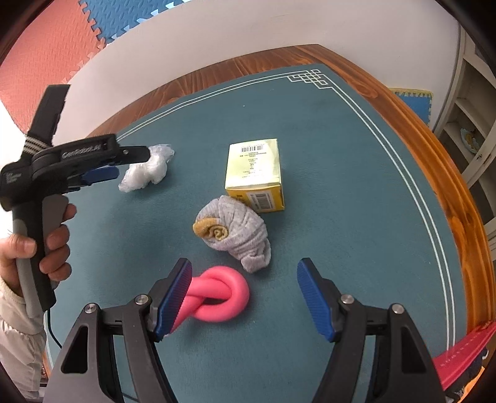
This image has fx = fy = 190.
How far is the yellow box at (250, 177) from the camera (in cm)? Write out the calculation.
Physical size: about 4.6 cm
Endpoints: (225, 180), (281, 174)
Size in pixels = sqrt((281 - 225)^2 + (180 - 174)^2) = 56 px
Depth = focal length * physical size / size in pixels = 190 * 4.6 / 56 = 15.6 cm
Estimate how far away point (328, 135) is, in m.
0.206
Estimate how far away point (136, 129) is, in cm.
33.9
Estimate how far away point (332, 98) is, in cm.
23.6
